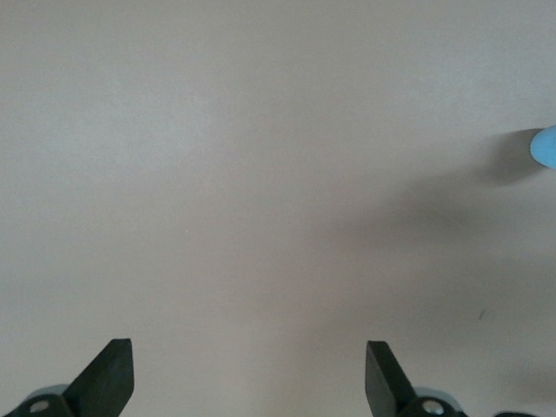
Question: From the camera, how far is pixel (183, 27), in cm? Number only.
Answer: 57.0

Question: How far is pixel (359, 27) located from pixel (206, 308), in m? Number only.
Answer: 0.485

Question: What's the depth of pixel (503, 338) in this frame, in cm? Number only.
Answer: 64.7

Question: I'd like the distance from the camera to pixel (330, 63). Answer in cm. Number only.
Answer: 57.9

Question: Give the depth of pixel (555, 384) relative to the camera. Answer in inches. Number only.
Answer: 26.0

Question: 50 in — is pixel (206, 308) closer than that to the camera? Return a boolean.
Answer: True

